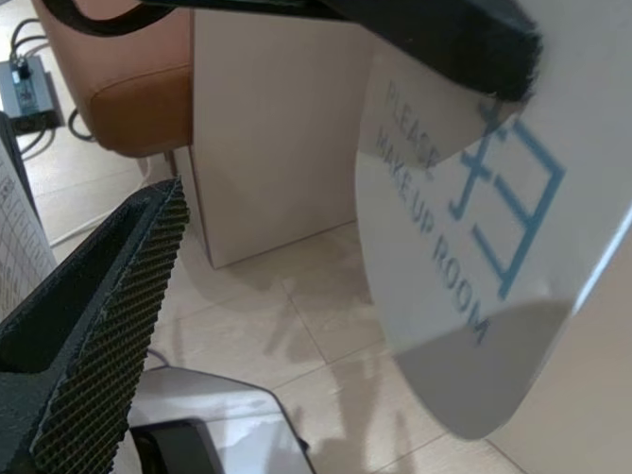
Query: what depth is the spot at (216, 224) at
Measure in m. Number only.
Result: 1.085
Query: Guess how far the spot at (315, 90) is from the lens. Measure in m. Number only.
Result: 1.004
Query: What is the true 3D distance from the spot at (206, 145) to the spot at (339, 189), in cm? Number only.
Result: 32.0
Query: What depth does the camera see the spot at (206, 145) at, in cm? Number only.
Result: 96.8
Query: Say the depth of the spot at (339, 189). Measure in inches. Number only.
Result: 47.1
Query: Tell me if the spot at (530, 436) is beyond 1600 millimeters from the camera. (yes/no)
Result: No.
